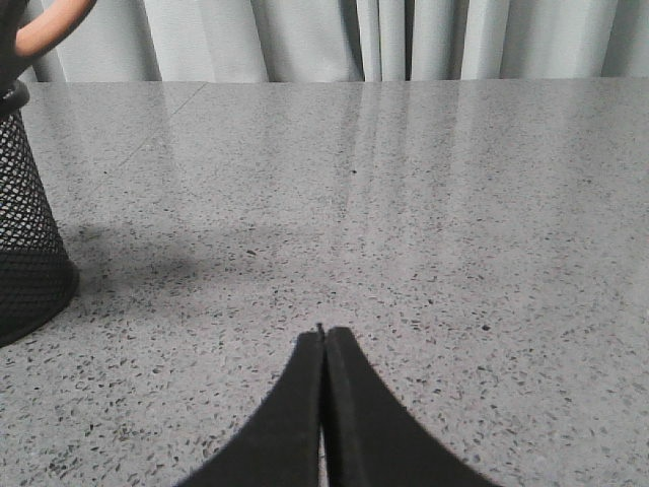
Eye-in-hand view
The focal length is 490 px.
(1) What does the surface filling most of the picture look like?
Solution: Grey speckled stone-like surface
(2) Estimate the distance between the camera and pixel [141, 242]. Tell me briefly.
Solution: Estimated at 28.4 cm.
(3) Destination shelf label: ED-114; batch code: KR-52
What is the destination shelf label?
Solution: The destination shelf label is ED-114.
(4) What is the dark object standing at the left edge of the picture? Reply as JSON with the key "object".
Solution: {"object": "black mesh container"}
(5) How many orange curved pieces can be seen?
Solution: There is one orange curved piece in view.
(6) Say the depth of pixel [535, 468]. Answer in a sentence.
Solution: Pixel [535, 468] sits about 16.0 cm away.
